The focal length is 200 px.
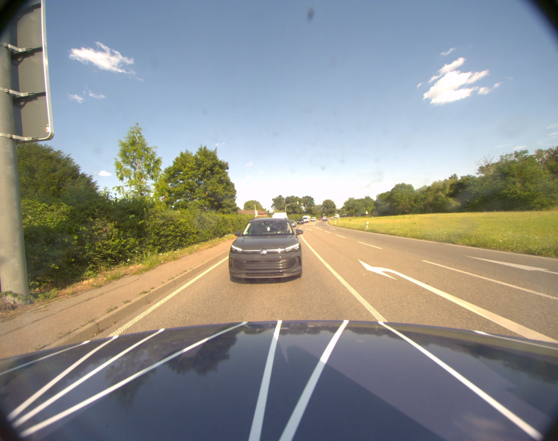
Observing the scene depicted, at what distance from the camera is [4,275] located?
336 centimetres

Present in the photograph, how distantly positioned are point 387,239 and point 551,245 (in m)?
6.74

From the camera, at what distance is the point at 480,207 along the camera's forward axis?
5113 cm

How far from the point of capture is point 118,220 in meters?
6.79

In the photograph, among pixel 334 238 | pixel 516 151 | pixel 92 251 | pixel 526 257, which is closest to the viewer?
pixel 92 251

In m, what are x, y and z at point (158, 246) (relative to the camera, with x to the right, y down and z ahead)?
(-4.99, 0.99, 8.03)

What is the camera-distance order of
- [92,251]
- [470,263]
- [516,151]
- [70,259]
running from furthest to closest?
[516,151], [470,263], [92,251], [70,259]

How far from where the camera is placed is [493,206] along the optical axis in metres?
47.3

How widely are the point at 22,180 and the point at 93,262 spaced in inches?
398

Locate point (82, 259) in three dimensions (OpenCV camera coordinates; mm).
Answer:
(-5207, 961, 5157)

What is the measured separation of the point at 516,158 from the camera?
4205cm

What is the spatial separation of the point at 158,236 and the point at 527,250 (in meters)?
14.1

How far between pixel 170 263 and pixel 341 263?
251 inches

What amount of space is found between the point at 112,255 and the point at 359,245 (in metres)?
11.2

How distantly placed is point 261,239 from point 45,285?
16.3 ft

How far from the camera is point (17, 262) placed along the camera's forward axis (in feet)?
11.7

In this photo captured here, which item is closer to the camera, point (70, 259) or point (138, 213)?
point (70, 259)

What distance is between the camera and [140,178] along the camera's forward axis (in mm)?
14273

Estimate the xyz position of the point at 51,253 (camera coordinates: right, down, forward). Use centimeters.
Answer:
(-529, 72, 454)

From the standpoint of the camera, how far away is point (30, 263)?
13.5 feet

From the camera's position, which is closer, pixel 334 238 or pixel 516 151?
pixel 334 238

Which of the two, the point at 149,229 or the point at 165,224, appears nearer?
the point at 149,229

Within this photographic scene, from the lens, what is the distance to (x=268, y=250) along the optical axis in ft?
14.8
